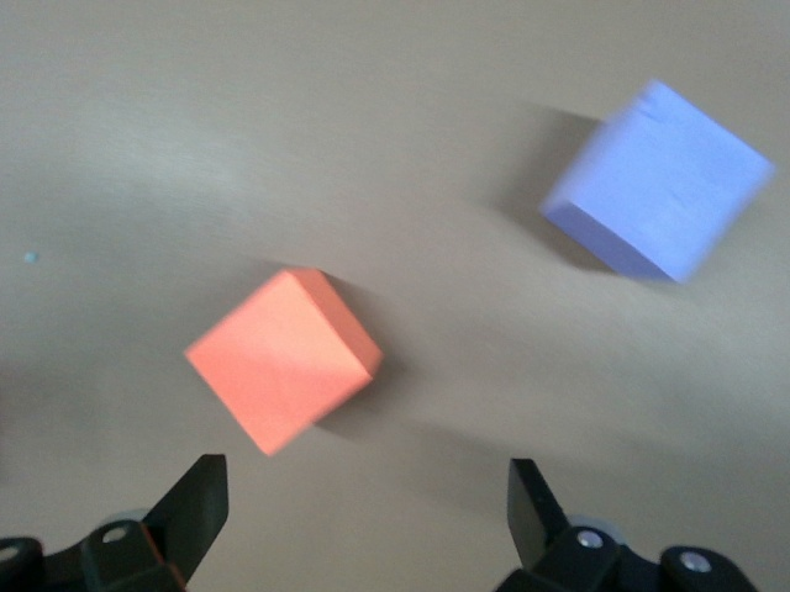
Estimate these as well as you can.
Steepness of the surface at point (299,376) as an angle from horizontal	1°
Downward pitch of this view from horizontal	85°
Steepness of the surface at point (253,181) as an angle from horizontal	0°
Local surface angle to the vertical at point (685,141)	83°
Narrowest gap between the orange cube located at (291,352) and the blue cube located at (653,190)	10.8 cm
